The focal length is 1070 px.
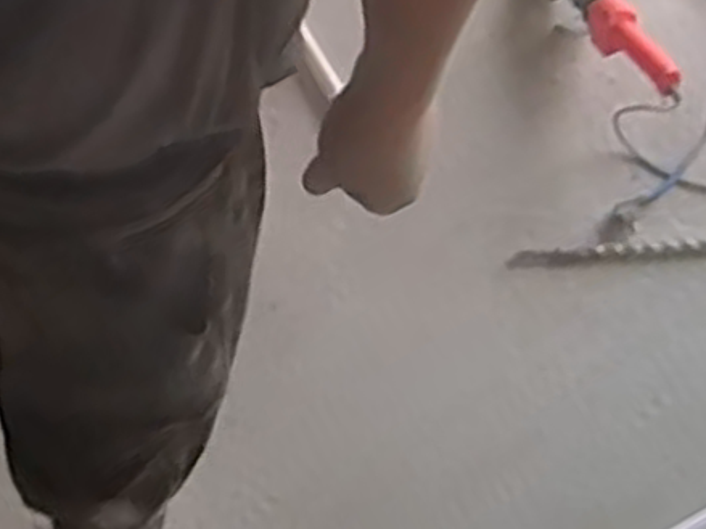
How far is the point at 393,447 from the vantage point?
4.691ft

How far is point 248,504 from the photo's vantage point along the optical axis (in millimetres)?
1381

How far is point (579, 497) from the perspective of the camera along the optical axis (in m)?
1.42

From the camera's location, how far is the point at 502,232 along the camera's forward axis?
150.0cm

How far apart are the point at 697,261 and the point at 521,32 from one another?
16.77 inches

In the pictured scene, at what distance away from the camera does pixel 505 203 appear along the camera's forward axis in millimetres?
1507

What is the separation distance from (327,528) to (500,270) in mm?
416

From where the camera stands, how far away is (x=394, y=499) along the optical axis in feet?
4.62

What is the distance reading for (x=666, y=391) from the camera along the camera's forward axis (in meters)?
1.47

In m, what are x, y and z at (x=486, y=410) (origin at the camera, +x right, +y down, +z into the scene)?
(0.179, 0.192, 1.452)

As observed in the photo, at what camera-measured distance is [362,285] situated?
147.2 cm

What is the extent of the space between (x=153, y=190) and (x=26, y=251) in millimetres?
85

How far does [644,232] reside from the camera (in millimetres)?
1488

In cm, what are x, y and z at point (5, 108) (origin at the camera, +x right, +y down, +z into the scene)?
(-12.7, -5.8, 38.9)

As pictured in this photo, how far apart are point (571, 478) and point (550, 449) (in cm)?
4.5

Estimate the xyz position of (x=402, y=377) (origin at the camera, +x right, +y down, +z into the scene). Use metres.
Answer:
(0.067, 0.148, 1.455)

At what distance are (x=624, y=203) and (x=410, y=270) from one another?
31.4cm
